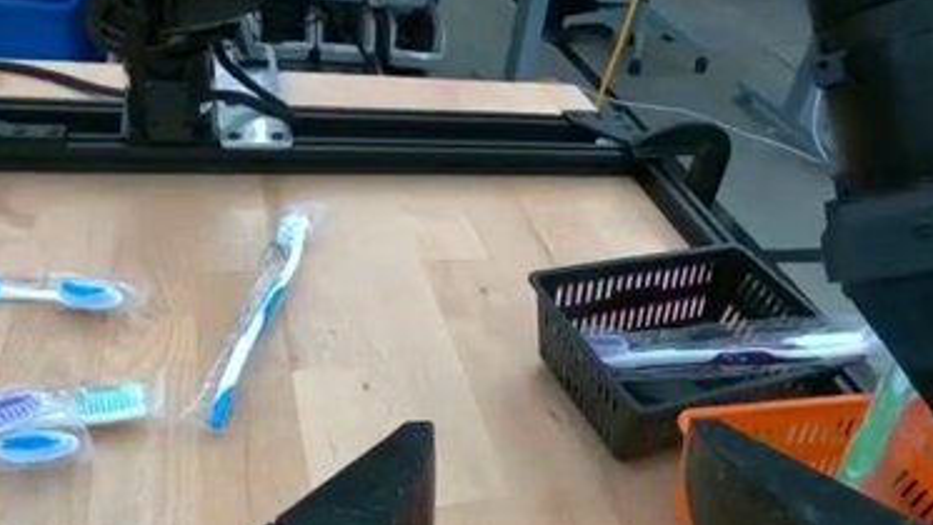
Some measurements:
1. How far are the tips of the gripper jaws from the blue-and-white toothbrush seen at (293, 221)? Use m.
0.442 meters
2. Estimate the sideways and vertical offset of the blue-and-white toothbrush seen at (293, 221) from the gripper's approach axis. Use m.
left: 0.132 meters / down: 0.073 meters
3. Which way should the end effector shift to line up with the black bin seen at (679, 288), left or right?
right
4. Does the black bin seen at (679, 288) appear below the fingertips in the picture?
no
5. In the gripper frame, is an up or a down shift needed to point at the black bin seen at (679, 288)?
down
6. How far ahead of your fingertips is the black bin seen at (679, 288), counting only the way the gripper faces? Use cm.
37.0 centimeters
